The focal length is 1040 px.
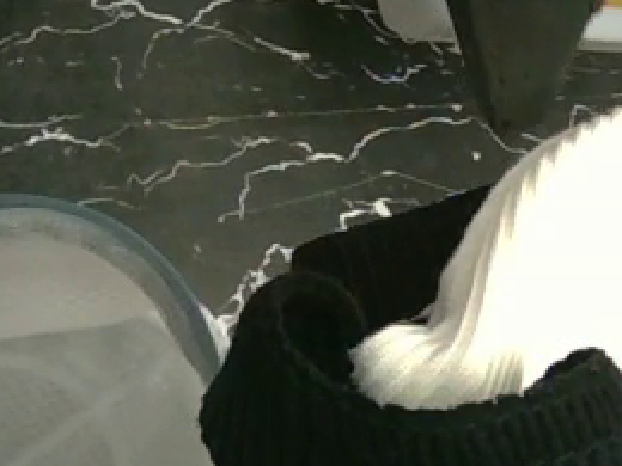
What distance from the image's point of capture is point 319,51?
0.506 metres

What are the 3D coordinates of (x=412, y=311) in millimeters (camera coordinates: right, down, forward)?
(11, 8, 112)

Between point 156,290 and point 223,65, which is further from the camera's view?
point 223,65

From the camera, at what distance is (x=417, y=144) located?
0.521 metres

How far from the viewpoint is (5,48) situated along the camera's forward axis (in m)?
0.424

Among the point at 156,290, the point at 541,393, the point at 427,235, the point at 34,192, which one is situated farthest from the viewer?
the point at 34,192

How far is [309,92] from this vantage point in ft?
1.623

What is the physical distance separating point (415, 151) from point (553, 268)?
413 mm

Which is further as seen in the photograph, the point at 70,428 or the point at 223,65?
the point at 223,65

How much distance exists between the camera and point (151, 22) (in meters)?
0.462

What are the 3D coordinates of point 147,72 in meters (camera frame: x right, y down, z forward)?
(-0.063, -0.064, 0.452)

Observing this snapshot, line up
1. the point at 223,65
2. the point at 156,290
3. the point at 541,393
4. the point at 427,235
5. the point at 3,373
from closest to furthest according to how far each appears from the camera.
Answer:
1. the point at 541,393
2. the point at 427,235
3. the point at 156,290
4. the point at 3,373
5. the point at 223,65

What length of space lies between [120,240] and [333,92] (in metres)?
0.250

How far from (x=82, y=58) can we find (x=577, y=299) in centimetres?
35.7

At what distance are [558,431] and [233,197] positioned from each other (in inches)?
14.56

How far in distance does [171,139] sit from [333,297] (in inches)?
13.69

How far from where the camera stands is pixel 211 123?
46.1 cm

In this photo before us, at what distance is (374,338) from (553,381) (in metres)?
0.019

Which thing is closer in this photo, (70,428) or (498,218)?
(498,218)

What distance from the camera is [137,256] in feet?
0.881

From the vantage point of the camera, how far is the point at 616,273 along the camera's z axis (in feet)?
0.376

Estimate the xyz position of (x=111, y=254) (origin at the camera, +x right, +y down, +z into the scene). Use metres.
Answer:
(-0.048, 0.006, 0.273)

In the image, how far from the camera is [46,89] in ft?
1.405
